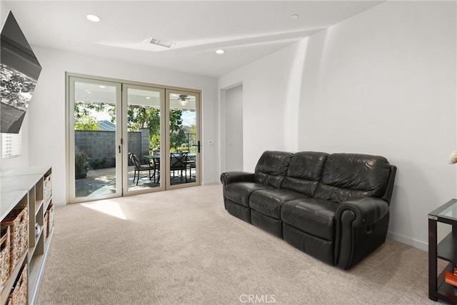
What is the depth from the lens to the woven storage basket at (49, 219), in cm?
247.4
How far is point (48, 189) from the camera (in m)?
2.308
